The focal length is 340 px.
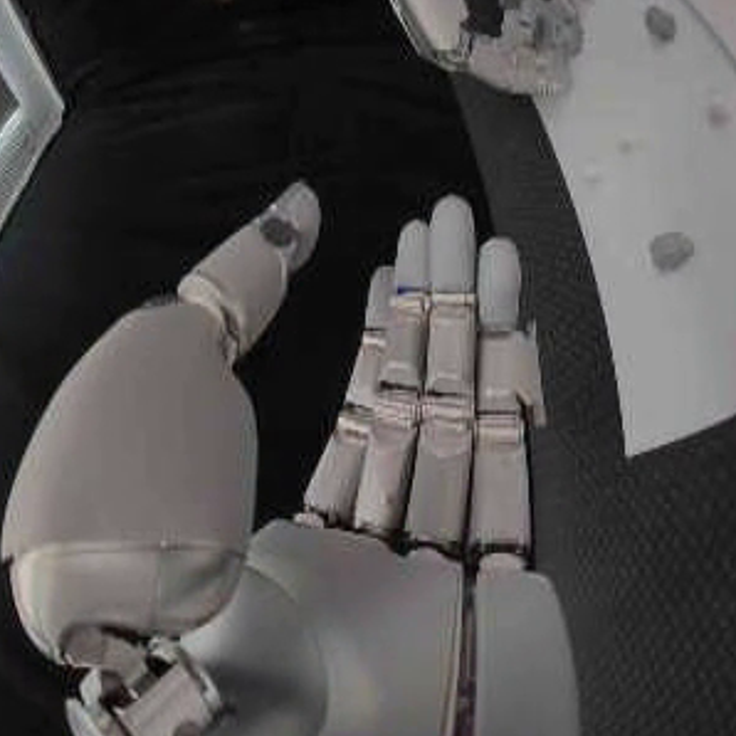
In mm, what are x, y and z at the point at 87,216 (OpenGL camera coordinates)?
(-909, 399, -799)

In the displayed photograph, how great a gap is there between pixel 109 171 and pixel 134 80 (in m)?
0.595

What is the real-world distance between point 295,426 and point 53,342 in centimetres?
71.2

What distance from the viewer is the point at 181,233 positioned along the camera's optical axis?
0.781 metres

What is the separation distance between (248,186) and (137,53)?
98.8 cm

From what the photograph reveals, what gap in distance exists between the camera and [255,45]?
1098 millimetres

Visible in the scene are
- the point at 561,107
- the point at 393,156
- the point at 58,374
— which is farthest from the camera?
the point at 393,156

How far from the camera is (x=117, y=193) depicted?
83.4 cm

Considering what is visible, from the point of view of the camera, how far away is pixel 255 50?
1111mm

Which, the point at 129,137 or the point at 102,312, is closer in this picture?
the point at 102,312

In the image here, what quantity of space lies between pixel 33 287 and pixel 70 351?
33.1 cm

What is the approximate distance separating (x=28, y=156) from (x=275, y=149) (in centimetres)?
123.5

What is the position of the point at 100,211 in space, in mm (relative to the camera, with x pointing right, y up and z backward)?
(-855, 408, -806)

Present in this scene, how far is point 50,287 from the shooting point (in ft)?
2.277

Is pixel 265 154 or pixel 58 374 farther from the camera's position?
pixel 265 154

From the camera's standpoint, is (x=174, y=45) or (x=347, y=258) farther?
(x=174, y=45)

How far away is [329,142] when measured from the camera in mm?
904

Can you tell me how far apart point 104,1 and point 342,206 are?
51.19 inches

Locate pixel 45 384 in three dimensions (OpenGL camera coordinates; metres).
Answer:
(-0.810, -0.054, -0.596)

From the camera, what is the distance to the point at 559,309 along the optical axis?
0.286 meters

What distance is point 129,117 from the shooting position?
995 millimetres

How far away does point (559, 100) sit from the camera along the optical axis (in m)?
0.240

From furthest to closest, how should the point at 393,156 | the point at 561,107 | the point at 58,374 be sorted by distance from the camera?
the point at 393,156 → the point at 58,374 → the point at 561,107
